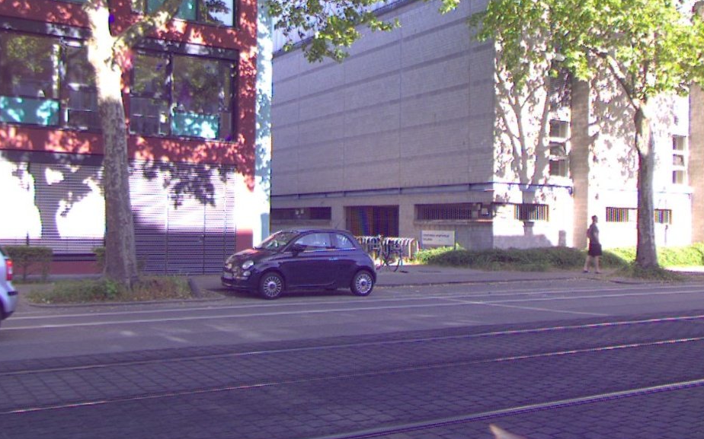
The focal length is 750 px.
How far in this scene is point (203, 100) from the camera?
26.5 meters

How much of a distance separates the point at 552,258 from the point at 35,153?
17429 millimetres

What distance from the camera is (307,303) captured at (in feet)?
45.4

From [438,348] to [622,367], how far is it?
5.96ft

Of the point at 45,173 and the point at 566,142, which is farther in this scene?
the point at 566,142

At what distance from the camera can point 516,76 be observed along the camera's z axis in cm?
2403

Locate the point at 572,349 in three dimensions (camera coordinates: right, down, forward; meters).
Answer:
(2.37, 1.36, 8.30)

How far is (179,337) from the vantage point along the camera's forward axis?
9407 mm

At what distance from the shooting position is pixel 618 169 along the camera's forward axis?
31.3 metres

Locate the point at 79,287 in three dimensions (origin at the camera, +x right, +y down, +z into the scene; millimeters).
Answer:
(-5228, 1261, 14093)

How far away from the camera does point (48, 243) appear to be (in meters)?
18.8

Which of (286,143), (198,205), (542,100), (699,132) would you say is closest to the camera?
(198,205)

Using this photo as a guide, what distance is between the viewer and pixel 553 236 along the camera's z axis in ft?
95.5

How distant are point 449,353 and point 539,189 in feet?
71.8

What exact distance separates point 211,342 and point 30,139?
12405mm

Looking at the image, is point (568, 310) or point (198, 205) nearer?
point (568, 310)

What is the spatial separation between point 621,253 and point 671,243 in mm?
3560

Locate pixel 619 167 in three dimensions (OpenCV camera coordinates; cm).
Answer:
(1083, -208, 3127)

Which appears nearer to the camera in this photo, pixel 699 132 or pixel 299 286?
pixel 299 286

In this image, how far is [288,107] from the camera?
39546 millimetres

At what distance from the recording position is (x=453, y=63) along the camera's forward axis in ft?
94.6

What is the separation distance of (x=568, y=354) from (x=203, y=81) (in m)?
20.9

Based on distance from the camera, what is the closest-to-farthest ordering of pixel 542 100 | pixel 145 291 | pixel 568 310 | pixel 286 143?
pixel 568 310
pixel 145 291
pixel 542 100
pixel 286 143
